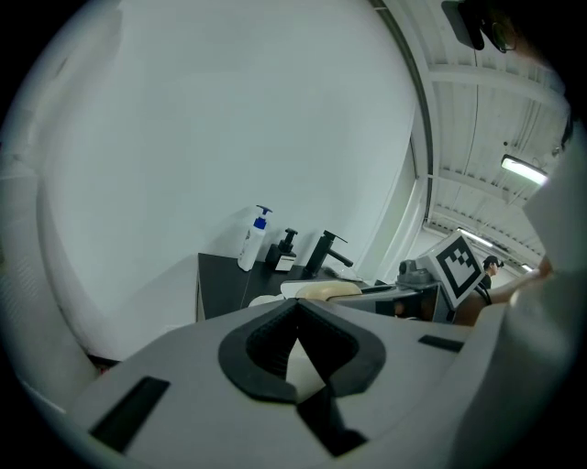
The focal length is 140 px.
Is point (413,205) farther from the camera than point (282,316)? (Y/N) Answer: Y.
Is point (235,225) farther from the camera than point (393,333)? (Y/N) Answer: Y.
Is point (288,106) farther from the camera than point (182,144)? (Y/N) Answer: Y.
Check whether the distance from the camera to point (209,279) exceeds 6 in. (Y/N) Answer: Y.
